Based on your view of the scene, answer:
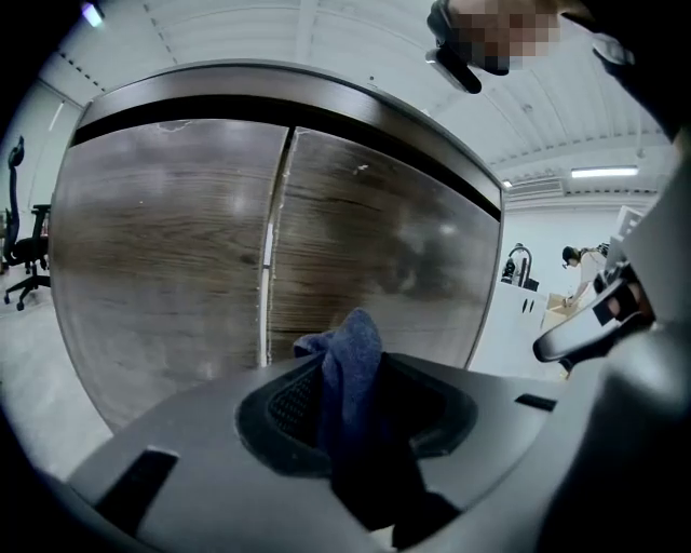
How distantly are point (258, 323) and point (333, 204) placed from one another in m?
0.131

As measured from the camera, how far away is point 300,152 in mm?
126

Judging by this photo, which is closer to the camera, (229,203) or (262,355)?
(229,203)

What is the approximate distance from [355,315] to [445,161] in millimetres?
232

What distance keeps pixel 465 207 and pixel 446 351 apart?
23.4 cm

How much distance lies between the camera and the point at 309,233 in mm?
142

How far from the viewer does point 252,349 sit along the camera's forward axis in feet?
0.457

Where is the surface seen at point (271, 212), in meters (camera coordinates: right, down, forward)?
(-0.066, -0.055, 0.128)

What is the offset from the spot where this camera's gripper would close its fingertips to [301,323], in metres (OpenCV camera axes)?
(-0.054, -0.007, 0.043)

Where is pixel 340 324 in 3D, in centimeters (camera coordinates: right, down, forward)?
(-0.8, 5.1, 16.7)

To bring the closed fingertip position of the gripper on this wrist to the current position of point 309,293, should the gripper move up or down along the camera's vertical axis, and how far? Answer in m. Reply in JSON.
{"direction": "up", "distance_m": 0.037}

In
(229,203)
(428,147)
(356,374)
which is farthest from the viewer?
(428,147)

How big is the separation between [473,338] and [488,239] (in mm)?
193

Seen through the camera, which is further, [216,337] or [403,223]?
[403,223]

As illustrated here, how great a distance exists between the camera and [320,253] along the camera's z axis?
14.8cm

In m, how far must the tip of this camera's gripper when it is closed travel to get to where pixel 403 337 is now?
0.111

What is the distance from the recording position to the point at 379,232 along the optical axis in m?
0.164

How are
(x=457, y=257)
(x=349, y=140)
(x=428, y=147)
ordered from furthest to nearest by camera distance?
(x=457, y=257)
(x=428, y=147)
(x=349, y=140)

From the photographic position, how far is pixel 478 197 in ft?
0.699

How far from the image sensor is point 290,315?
5.85 inches

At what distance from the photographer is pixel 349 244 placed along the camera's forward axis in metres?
0.156

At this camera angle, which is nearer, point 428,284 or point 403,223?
point 403,223

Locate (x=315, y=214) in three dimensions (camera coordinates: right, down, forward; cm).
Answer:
(-2.9, -5.6, 14.1)

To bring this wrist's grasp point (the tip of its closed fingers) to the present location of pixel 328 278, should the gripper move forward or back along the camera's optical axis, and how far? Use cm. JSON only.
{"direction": "forward", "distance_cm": 4.5}

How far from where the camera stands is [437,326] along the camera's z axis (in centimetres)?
21.8

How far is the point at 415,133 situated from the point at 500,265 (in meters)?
0.294

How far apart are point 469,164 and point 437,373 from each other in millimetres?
295
